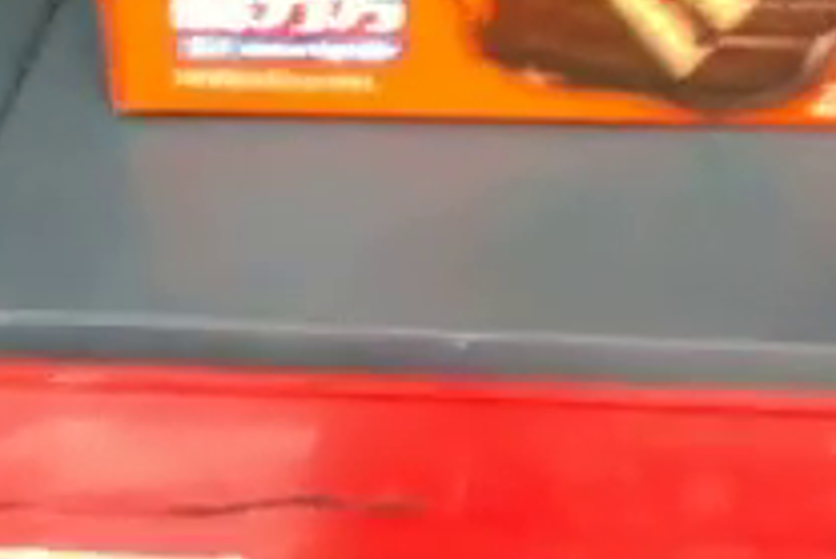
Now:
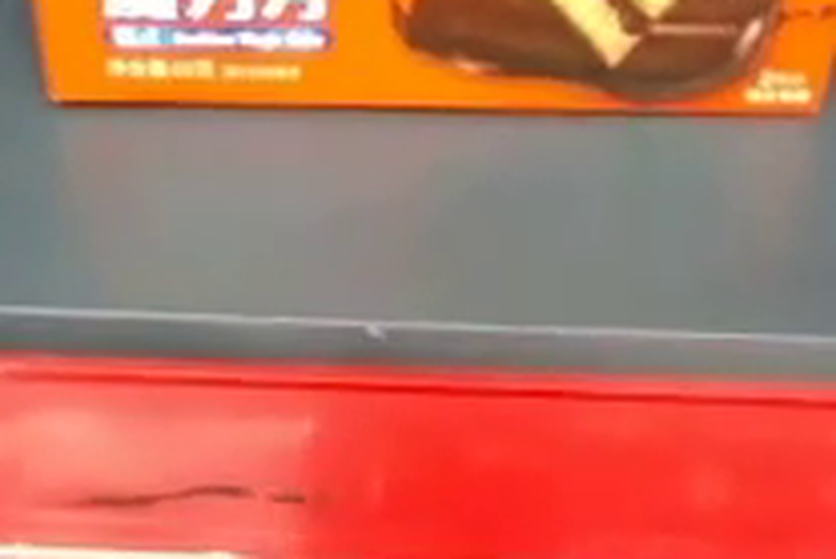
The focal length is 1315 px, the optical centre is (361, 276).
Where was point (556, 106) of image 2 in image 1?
[624, 118]
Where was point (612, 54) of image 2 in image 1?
[682, 66]
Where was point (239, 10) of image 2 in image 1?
[310, 21]
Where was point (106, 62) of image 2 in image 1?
[174, 72]
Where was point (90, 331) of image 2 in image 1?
[171, 343]
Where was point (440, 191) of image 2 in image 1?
[512, 203]
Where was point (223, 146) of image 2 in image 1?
[293, 157]
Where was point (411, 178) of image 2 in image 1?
[483, 190]
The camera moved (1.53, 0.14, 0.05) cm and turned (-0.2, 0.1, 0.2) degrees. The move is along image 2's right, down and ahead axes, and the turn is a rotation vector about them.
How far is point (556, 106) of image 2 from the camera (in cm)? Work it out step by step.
Match in image 1: (624, 118)
Lens distortion: small
With the camera's turn undone = (624, 118) rotated by (0.2, -0.1, -0.2) degrees = (621, 112)
Parallax in x = 621 - 556 = 65 px
Pixels from centre = 621 - 361 = 260 px
Depth = (focal length * move right - pixels from centre * move ahead) / parallax = (1315 * 1.53 - 260 * 0.05) / 65 = (2011.95 - 13) / 65 = 1998.95 / 65 = 30.8 cm
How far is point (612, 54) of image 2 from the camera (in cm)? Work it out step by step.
Match in image 1: (682, 66)
Lens distortion: small
With the camera's turn undone = (682, 66) rotated by (0.2, -0.1, -0.2) degrees = (679, 60)
Parallax in x = 679 - 612 = 67 px
Pixels from centre = 679 - 361 = 318 px
Depth = (focal length * move right - pixels from centre * move ahead) / parallax = (1315 * 1.53 - 318 * 0.05) / 67 = (2011.95 - 15.9) / 67 = 1996.05 / 67 = 29.8 cm
